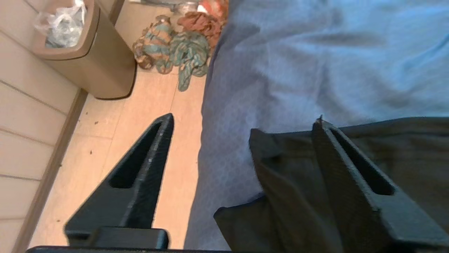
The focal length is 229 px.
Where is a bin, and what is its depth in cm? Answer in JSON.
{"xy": [88, 60], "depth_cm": 72.9}
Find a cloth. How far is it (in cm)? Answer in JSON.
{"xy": [287, 182], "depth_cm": 18.5}
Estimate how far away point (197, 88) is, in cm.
91.7
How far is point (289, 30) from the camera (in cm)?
24.9
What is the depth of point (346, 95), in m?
0.215
